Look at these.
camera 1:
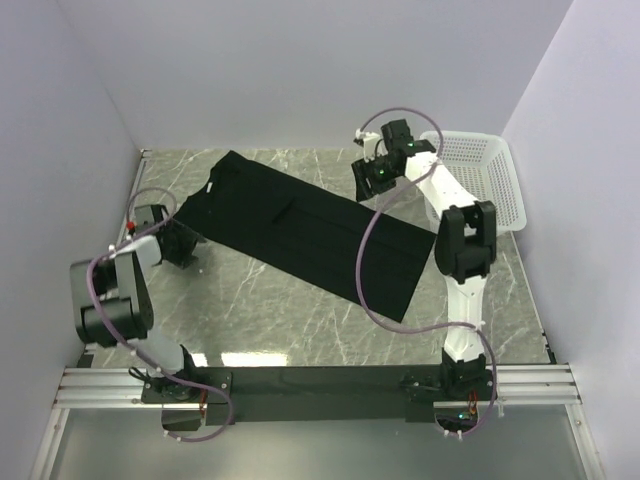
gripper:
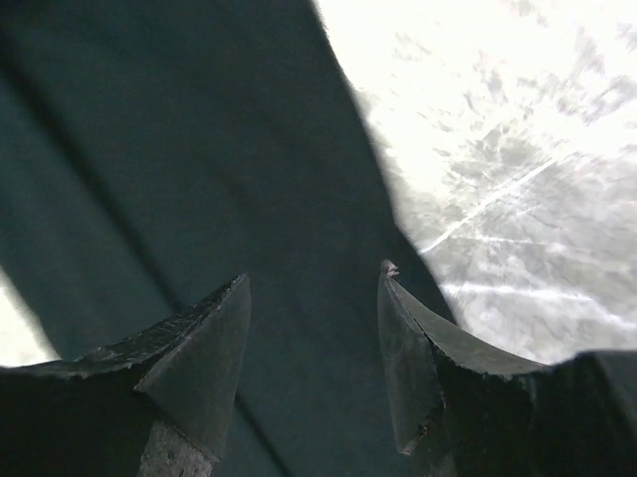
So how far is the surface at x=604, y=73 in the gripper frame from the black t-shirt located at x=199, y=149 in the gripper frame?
21.8 centimetres
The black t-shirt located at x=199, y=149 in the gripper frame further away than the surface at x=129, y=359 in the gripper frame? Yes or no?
yes
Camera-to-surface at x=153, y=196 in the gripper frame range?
25.3 centimetres
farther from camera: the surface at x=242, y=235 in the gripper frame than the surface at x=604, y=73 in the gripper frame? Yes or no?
yes
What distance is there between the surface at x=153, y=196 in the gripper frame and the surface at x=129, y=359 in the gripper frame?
20.2 centimetres
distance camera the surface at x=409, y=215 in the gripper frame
22.3 centimetres
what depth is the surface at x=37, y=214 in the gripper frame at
27.8 centimetres
